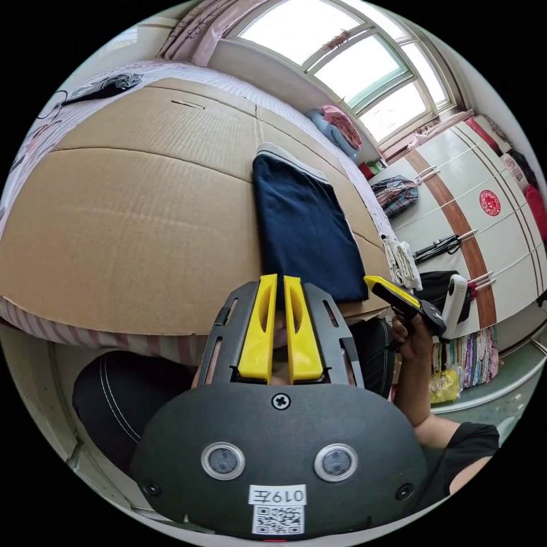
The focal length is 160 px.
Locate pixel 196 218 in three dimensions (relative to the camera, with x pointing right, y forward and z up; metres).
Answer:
(-0.106, 0.193, 0.079)

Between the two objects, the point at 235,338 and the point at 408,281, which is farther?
the point at 408,281

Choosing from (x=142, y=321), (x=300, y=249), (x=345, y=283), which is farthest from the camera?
(x=345, y=283)

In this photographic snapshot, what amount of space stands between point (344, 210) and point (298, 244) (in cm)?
39.6

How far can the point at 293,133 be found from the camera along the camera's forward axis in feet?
2.056

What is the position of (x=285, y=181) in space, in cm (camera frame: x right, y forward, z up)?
(2.1, 30.3, 20.1)

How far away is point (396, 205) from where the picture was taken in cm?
169.7

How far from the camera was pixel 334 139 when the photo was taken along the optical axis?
133.2 cm

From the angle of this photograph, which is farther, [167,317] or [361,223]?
[361,223]

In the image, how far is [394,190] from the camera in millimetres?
1660

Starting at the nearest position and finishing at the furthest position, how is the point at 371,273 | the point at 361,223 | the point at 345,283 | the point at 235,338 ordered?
1. the point at 235,338
2. the point at 345,283
3. the point at 371,273
4. the point at 361,223

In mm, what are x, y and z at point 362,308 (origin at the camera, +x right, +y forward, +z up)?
(229, 383, -83)

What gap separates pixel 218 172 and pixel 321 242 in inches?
9.45

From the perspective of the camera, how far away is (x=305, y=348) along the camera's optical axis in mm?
72

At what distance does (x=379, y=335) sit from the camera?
48.4 cm

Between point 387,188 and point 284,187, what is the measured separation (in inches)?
94.06

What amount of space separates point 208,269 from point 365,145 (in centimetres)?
310.1

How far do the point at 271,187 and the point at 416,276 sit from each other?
3.044 ft

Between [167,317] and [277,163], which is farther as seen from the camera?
[277,163]

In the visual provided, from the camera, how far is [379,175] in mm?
2003

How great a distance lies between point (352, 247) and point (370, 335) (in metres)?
0.340

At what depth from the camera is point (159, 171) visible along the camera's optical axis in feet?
0.568

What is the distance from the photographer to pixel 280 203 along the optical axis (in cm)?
26.6
